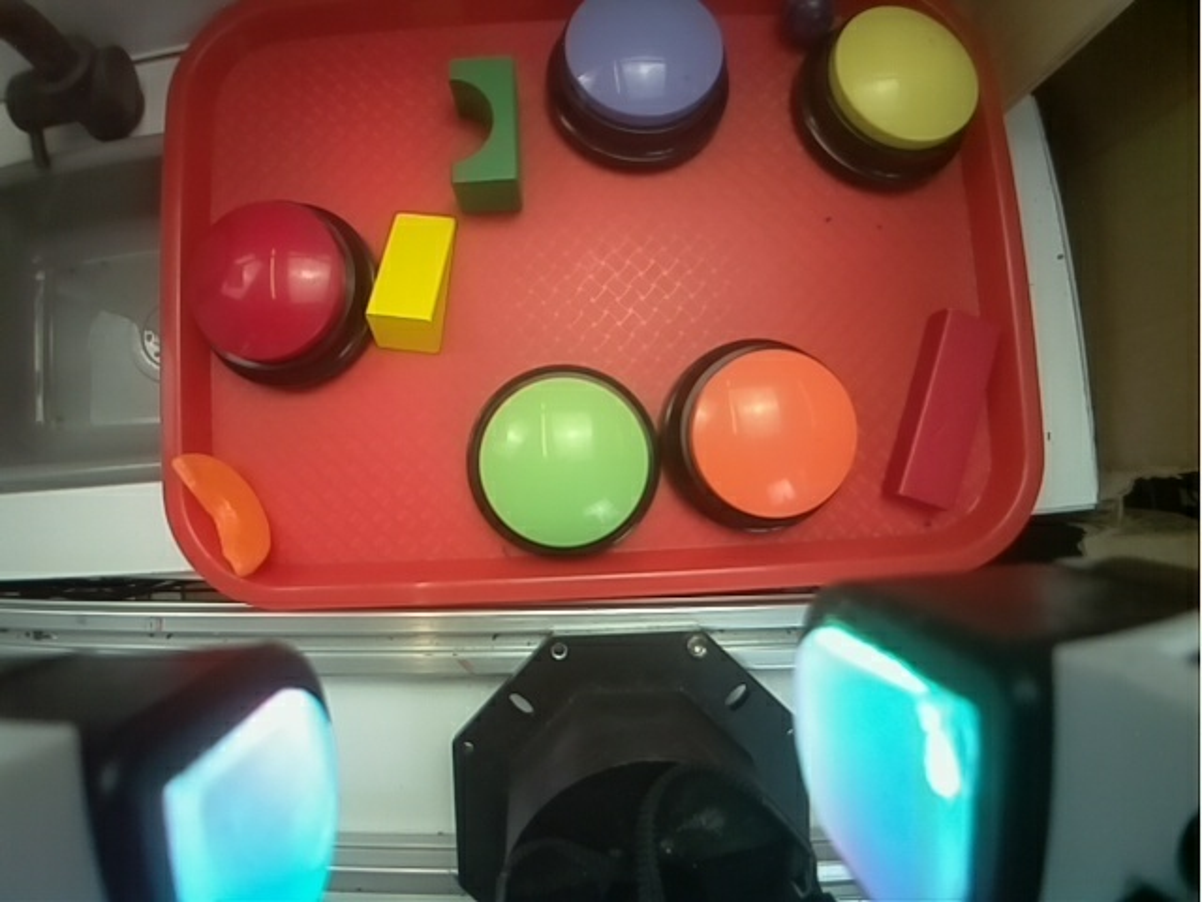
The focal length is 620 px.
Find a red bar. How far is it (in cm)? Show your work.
Location: (943, 406)
Opposite edges: (917, 505), (969, 314)
Span in pixels = sqrt((969 - 917)^2 + (505 - 314)^2) = 198 px
Physical span: about 10.8 cm
Depth = focal length * physical span / span in pixels = 620 * 10.8 / 198 = 33.8 cm
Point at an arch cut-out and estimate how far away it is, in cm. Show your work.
Location: (502, 138)
Opposite edges: (483, 59), (487, 213)
Span in pixels = sqrt((487 - 483)^2 + (213 - 59)^2) = 154 px
Physical span: about 7.7 cm
Depth = focal length * physical span / span in pixels = 620 * 7.7 / 154 = 31.0 cm
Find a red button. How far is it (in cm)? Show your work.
Location: (275, 286)
Opposite edges: (279, 202), (279, 382)
Span in pixels = 382 - 202 = 180 px
Physical span: about 9.0 cm
Depth = focal length * physical span / span in pixels = 620 * 9.0 / 180 = 31.0 cm
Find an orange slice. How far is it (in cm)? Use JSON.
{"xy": [226, 510], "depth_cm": 30.6}
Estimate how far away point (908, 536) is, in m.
0.33
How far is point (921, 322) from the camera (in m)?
0.34
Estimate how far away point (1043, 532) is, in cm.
35.5
